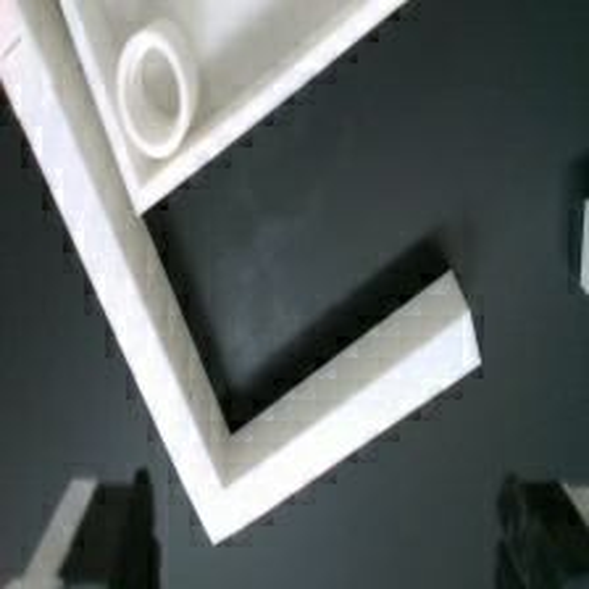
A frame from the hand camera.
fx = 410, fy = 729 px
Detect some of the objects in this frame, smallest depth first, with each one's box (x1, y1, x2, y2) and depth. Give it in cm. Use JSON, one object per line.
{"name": "white ring", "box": [118, 18, 200, 158], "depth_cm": 20.3}
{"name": "white tray", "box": [60, 0, 405, 213], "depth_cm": 21.4}
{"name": "white L-shaped block", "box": [0, 0, 481, 542], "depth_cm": 22.5}

